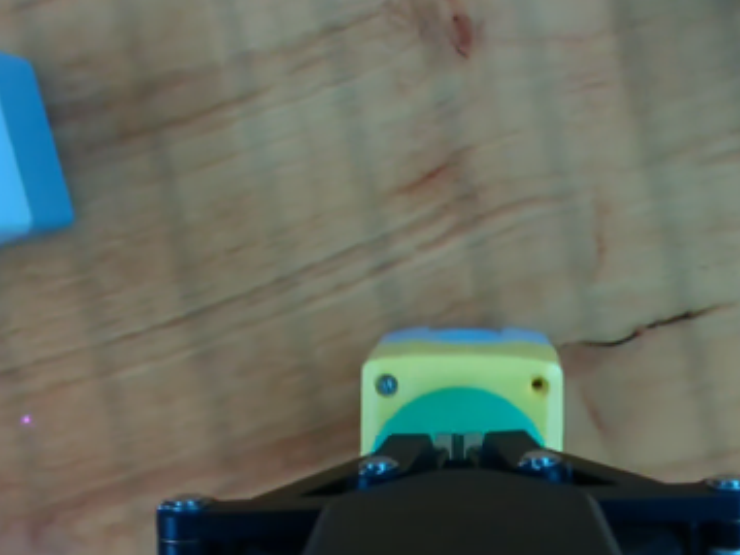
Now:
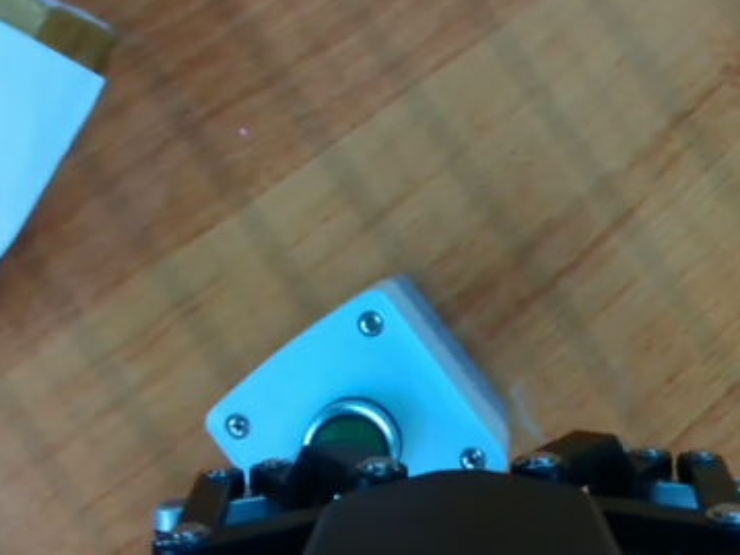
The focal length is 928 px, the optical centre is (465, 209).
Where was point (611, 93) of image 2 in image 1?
out of view
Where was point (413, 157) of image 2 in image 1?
out of view
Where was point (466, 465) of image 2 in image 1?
out of view
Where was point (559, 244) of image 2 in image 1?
[181, 95]
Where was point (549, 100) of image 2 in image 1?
out of view
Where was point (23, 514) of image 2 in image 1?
out of view
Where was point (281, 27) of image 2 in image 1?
out of view
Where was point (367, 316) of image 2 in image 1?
out of view
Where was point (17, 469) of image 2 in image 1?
out of view
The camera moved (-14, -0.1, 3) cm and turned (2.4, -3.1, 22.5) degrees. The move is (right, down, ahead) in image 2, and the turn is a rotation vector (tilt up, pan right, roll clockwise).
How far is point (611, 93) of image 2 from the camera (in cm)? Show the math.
In image 1: out of view, so can't triangulate
Estimated depth: about 36.1 cm
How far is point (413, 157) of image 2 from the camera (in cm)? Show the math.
In image 1: out of view, so can't triangulate
Estimated depth: about 36.4 cm
